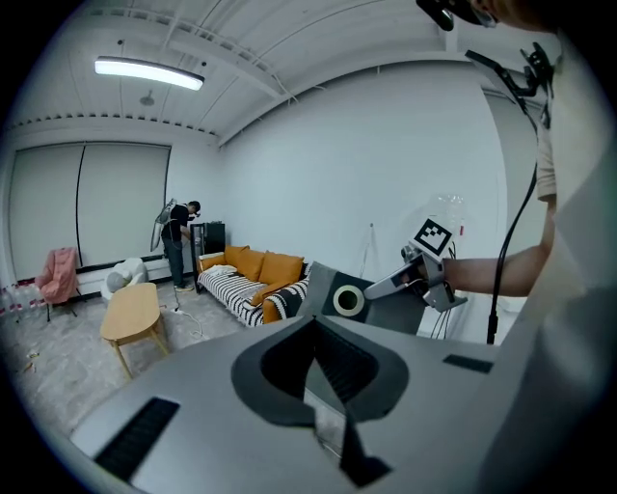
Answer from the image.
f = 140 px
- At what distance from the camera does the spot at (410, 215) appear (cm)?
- Looks like 99.0 cm.
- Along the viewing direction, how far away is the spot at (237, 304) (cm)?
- I'd estimate 117.0 cm.
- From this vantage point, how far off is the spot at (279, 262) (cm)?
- 147.7 cm.
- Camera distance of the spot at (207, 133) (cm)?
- It's roughly 217.2 cm from the lens.
